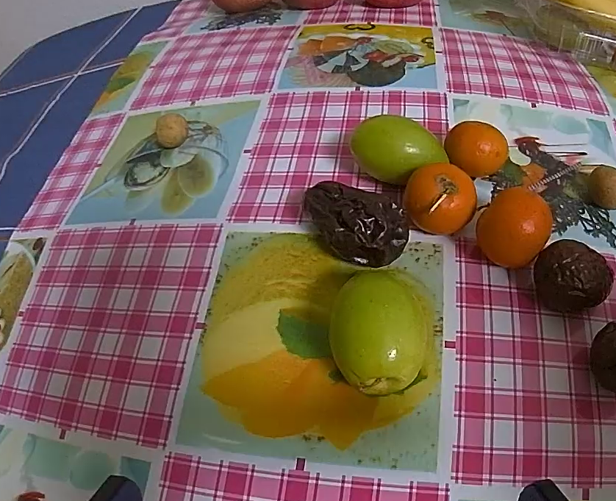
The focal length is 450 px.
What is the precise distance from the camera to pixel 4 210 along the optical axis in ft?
0.99

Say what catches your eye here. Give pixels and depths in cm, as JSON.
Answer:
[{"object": "green mango", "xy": [379, 332], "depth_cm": 16.3}]

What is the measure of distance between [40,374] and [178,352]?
86 mm

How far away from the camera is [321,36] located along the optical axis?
36.1 centimetres

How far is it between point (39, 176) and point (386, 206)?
279mm

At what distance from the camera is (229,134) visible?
0.30 metres

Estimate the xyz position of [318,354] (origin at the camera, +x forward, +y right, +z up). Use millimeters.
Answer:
(195, 5, -46)

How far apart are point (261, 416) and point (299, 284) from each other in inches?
2.63

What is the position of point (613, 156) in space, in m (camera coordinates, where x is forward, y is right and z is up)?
(0.249, 0.200, 0.074)

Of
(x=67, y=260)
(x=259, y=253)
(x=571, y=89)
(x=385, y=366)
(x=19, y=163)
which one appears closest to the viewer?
(x=385, y=366)

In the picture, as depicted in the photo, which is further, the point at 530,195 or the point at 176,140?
the point at 176,140

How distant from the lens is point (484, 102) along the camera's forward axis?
0.28 m

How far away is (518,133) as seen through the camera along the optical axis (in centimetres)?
26.6

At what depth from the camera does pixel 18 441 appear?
0.614 feet

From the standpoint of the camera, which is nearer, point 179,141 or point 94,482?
point 94,482

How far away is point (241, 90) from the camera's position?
0.33 m

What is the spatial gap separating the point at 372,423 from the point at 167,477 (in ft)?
0.30

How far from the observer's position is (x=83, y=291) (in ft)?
0.78
